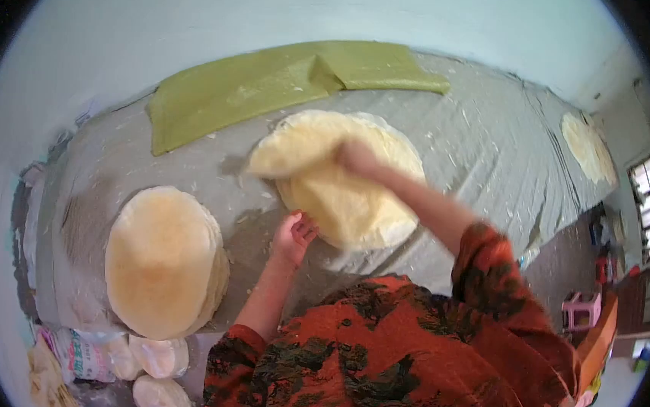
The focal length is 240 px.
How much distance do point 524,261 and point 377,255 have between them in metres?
1.032

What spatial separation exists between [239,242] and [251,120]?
380 mm

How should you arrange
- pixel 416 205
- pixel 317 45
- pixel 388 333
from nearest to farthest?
pixel 388 333 < pixel 416 205 < pixel 317 45

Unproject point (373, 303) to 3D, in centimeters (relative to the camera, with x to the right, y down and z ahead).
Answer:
(7.1, 14.3, 31.4)

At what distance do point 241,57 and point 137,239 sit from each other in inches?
26.28

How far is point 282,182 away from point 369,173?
0.288 metres

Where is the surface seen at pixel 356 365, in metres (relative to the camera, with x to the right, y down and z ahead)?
(0.036, 0.174, 0.209)

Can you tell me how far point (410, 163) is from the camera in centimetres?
65.4

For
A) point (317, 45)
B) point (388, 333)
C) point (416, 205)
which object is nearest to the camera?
point (388, 333)

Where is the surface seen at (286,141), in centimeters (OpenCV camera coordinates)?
(-10.8, -17.6, 64.2)

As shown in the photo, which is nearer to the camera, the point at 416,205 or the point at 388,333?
the point at 388,333

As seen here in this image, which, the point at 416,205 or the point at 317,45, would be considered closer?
the point at 416,205

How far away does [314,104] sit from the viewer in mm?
704

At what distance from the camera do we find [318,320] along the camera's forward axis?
30.3cm

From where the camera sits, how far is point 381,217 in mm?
577

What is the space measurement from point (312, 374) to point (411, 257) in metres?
0.438

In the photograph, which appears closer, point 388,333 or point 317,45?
point 388,333

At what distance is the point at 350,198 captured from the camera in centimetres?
59.1

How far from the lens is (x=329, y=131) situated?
25.56 inches

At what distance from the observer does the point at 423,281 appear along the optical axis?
1.797ft

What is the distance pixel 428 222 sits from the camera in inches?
14.09

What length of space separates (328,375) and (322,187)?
0.459 m

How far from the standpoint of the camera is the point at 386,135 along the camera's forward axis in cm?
67.8
